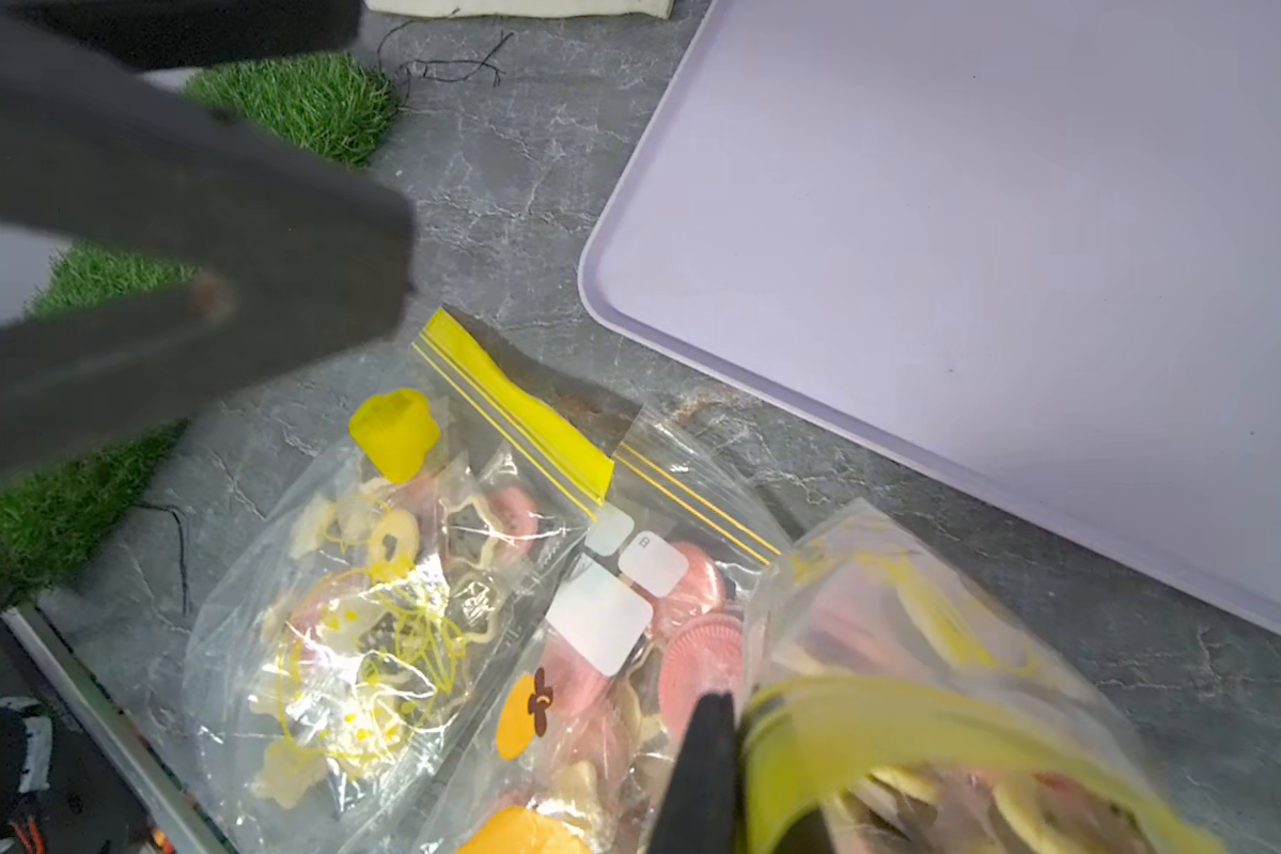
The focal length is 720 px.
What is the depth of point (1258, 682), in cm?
25.0
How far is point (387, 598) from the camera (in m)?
0.321
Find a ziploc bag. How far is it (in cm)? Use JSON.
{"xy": [386, 592], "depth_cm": 32.2}
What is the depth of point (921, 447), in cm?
30.7
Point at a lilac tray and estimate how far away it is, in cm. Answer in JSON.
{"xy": [1134, 213], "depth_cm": 31.3}
